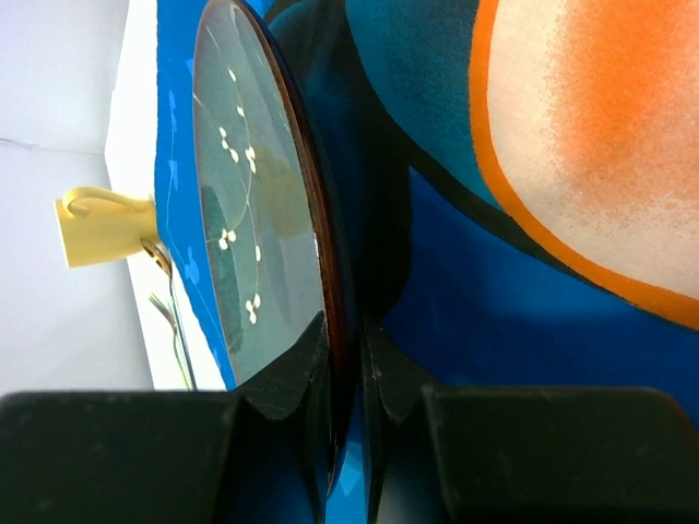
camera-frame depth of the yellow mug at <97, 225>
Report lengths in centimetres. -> 48 cm
